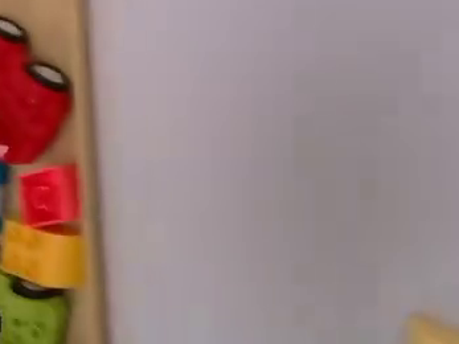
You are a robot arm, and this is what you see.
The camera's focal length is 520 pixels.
3D dist the yellow curved block near (46,257) to the black wheel near (23,287) - 1.3 inches
the yellow curved block near (46,257)_width - 1.3 inches
